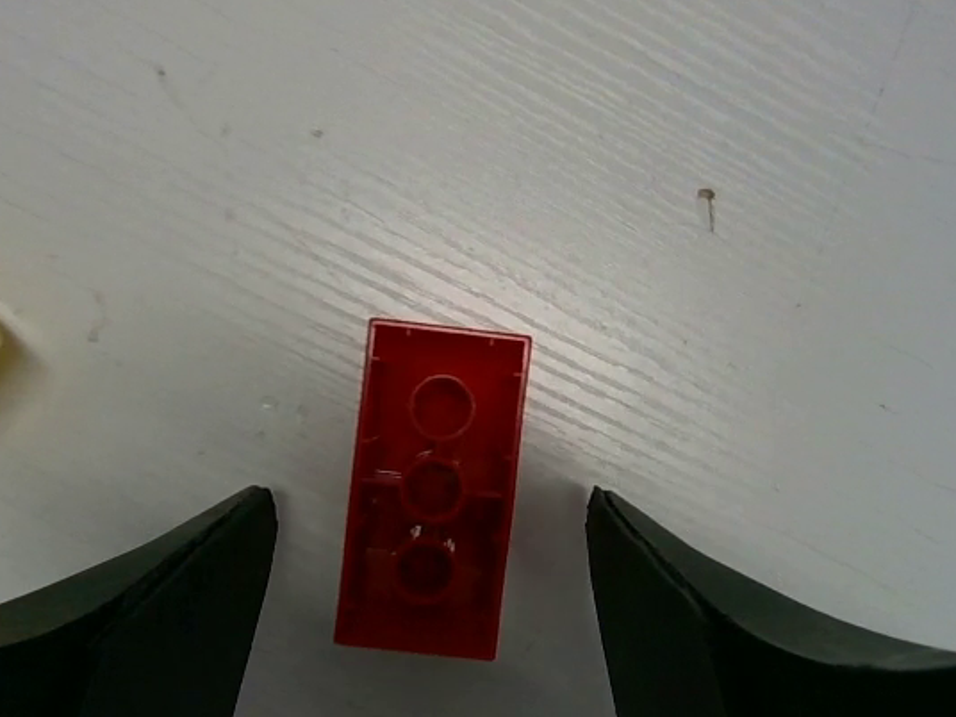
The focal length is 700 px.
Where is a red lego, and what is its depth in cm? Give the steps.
Location: (445, 387)
Edge pixels: (414, 652), (451, 329)
Apparent size = sqrt((451 - 414)^2 + (652 - 329)^2) = 325 px
Actual size: about 6.2 cm
Depth = focal length * actual size / apparent size = 700 * 6.2 / 325 = 13.4 cm
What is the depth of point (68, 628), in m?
0.07
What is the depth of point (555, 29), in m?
0.15
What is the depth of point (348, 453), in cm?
15.6
